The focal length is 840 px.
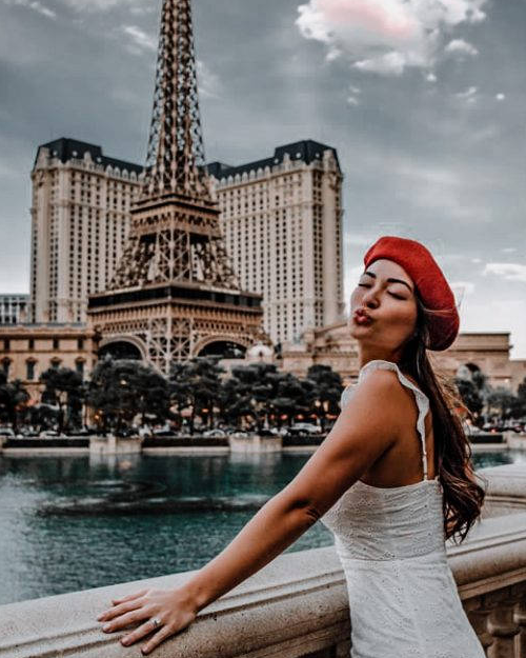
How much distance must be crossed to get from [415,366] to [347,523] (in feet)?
2.14

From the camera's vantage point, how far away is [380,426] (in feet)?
8.73

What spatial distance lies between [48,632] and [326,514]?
0.94m

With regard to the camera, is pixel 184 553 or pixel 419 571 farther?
pixel 184 553

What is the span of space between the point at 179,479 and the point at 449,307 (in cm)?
4747

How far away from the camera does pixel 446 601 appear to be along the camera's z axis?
2.72 m

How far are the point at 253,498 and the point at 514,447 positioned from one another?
41.2 m

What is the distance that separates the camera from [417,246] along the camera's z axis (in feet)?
10.4

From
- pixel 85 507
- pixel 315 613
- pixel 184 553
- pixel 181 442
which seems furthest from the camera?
pixel 181 442

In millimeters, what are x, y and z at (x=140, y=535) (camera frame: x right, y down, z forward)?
(-4318, 7273, 29805)

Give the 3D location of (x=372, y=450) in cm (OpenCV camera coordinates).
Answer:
(34, 38, 263)

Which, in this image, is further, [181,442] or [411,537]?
[181,442]

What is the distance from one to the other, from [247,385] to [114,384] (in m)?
12.4

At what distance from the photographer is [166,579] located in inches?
109

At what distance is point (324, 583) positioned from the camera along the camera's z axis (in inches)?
121

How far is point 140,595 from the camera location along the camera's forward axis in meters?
2.58

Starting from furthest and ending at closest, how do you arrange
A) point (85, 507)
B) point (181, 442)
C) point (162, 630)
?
point (181, 442) → point (85, 507) → point (162, 630)

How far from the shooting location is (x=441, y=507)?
285cm

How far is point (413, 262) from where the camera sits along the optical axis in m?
3.13

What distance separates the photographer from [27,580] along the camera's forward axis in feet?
77.3

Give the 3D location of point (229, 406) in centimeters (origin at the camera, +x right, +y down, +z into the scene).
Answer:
(-315, 743, 8017)

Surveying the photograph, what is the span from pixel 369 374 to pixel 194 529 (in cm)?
2952

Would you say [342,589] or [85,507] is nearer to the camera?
[342,589]
